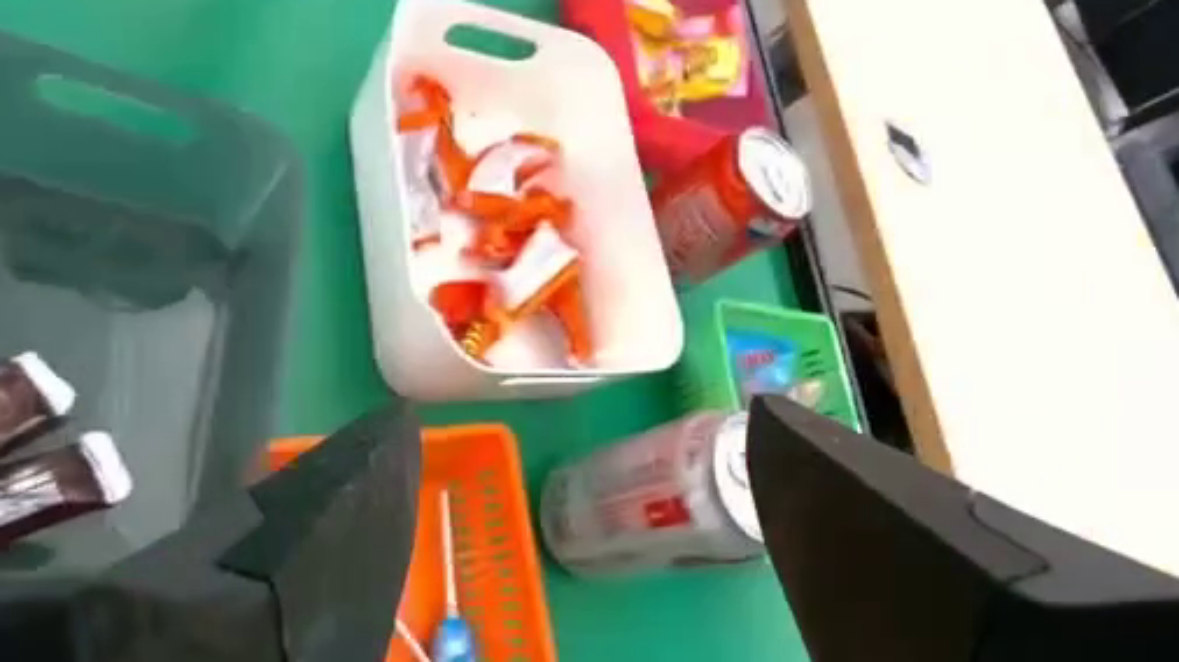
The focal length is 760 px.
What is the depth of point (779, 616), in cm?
45.5
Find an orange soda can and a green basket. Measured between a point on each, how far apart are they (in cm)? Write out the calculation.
Orange soda can: pixel (732, 203), depth ~ 39.3 cm
Green basket: pixel (704, 369), depth ~ 44.4 cm
Offset in the image plane ~ 9.0 cm
Depth offset = 44.4 - 39.3 = 5.1 cm
Straight-line distance = sqrt(offset in the image plane**2 + depth offset**2) = sqrt(9.0**2 + 5.1**2) = 10.3 cm
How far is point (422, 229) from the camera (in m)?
0.391
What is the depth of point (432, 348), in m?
0.319
